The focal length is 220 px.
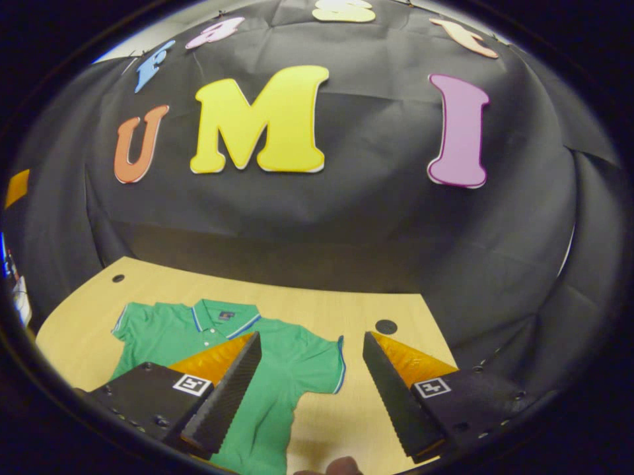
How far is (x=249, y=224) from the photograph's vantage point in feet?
1.58

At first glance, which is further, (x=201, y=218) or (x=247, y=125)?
(x=201, y=218)

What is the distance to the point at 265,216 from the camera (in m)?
0.47

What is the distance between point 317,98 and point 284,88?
8.4 cm

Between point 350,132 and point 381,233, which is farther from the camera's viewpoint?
point 381,233

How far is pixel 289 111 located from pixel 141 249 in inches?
27.99

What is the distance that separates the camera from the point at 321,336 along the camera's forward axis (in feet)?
1.36

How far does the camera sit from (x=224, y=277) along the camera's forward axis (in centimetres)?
59.4

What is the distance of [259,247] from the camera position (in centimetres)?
51.6

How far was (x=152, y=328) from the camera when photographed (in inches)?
13.31

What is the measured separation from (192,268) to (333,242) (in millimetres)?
464

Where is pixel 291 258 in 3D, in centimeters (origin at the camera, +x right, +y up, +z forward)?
(-6.4, -6.1, 52.7)

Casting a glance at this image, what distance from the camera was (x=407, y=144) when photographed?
0.36 metres

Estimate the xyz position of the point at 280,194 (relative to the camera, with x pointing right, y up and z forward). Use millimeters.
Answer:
(-80, 107, 446)

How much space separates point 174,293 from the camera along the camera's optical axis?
0.49m

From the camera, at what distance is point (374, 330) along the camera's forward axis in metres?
0.43

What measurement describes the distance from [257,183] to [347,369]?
18.75 inches

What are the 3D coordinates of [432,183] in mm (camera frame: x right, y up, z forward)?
(246, 131, 387)

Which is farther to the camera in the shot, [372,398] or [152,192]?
[152,192]

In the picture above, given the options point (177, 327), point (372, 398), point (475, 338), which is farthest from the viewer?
point (475, 338)

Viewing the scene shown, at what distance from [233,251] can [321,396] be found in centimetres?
44.3

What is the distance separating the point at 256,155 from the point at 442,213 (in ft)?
1.45

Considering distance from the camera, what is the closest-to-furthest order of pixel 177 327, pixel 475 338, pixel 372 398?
pixel 372 398 → pixel 177 327 → pixel 475 338
